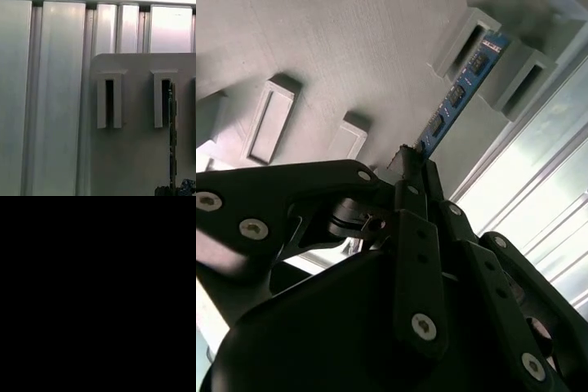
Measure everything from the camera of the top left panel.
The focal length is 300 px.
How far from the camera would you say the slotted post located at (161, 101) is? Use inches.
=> 7.9 in
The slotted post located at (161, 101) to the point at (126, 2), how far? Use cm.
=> 7.8 cm
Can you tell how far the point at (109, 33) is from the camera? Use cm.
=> 22.2 cm
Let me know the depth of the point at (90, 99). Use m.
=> 0.224 m
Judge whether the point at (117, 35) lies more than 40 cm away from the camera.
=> no
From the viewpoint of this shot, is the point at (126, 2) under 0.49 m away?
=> yes
